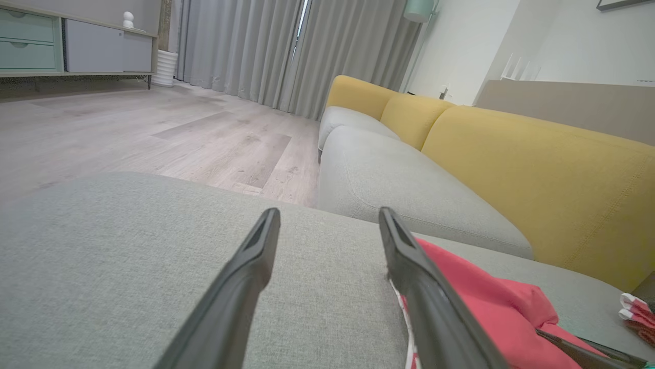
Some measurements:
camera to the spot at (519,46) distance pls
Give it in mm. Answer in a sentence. The spot at (519,46) sits 1565 mm from the camera.
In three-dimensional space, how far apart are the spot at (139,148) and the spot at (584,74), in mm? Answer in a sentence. The actual distance between the spot at (139,148) and the spot at (584,74) is close to 2348 mm.
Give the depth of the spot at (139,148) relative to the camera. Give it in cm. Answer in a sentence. The estimated depth of the spot at (139,148) from the camera is 123.1 cm.
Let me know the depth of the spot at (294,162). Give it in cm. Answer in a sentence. From the viewpoint of this photo, the spot at (294,162) is 171.2 cm away.
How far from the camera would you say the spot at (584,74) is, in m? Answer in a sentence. The estimated depth of the spot at (584,74) from the camera is 1.251 m.
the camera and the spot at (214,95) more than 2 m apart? yes
